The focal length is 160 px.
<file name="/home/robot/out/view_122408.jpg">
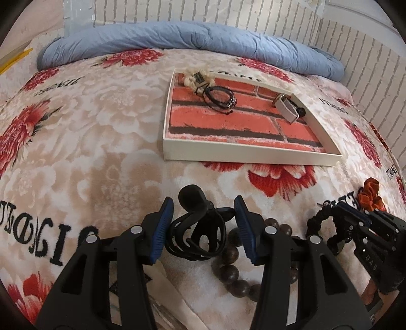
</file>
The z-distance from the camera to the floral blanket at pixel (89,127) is 20.1 cm.
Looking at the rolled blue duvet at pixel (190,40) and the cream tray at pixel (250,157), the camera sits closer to the cream tray.
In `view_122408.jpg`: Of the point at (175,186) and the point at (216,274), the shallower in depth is the point at (216,274).
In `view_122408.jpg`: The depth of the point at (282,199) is 17.8 cm.
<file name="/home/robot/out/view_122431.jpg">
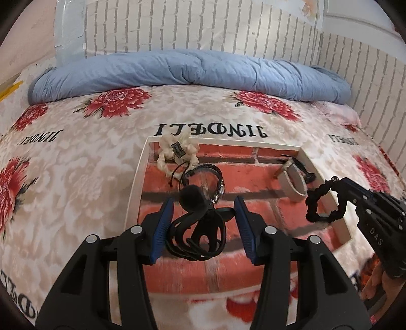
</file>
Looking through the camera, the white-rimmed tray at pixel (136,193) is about 19.0 cm away.
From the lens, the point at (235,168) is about 27.8 cm away.
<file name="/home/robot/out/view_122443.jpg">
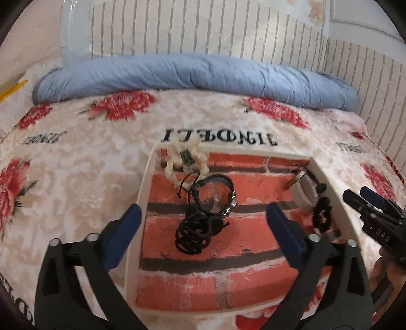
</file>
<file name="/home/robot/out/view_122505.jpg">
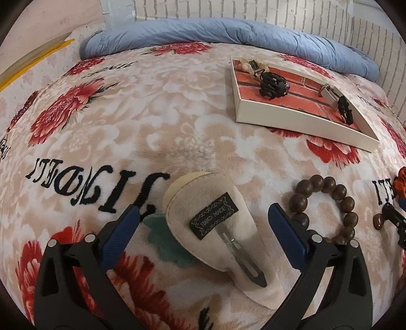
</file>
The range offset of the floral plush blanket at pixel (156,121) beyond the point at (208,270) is 10.3 cm.
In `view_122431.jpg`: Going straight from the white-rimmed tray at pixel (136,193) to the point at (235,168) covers 17.4 cm.
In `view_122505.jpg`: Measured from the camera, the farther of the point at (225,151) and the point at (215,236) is the point at (225,151).
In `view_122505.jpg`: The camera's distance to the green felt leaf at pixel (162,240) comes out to 10.6 cm.
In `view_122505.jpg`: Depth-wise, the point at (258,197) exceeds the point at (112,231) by 6.7 cm.
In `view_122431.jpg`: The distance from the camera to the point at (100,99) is 47.1 cm.
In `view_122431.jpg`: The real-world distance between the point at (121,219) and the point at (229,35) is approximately 114.0 cm.
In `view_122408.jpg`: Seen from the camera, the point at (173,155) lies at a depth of 18.0 cm.
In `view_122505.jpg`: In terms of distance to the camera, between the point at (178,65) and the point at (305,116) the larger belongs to the point at (178,65).
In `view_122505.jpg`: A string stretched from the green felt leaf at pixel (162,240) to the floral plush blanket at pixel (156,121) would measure 15.1 cm.
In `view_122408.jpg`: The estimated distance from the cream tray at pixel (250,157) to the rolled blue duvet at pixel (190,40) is 68.5 cm.
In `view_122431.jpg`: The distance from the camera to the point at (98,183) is 21.5 cm.
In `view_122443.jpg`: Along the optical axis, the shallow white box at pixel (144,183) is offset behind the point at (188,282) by 6.2 cm.
